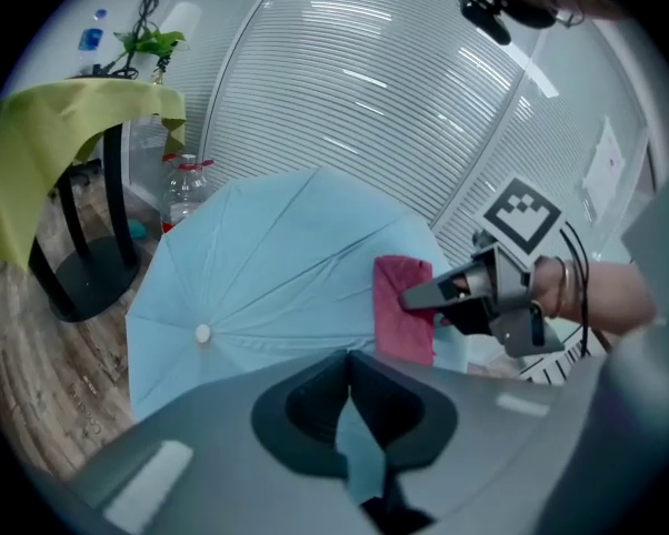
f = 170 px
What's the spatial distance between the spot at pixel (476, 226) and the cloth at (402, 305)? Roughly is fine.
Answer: 26 inches
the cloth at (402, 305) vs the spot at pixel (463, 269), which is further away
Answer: The cloth at (402, 305)
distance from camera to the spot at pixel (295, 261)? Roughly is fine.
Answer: 9 inches
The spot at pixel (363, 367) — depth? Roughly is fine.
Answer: 3 inches
